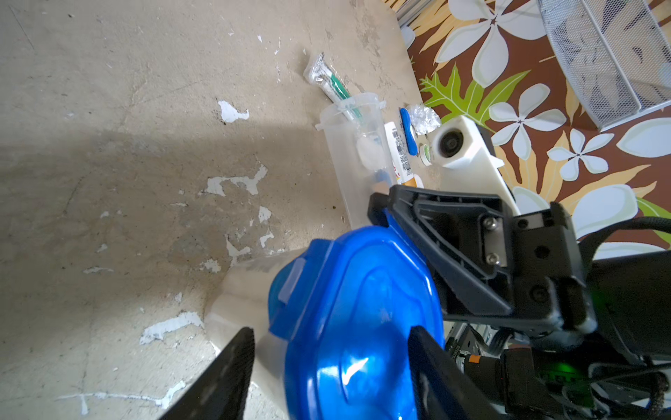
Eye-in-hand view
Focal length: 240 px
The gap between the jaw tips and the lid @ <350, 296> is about 0.022 m.
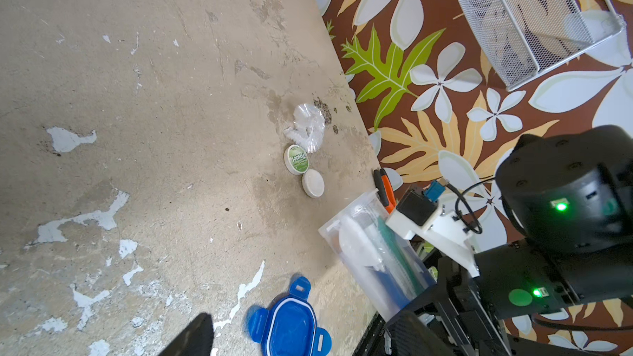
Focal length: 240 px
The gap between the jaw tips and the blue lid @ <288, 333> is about 0.235 m.
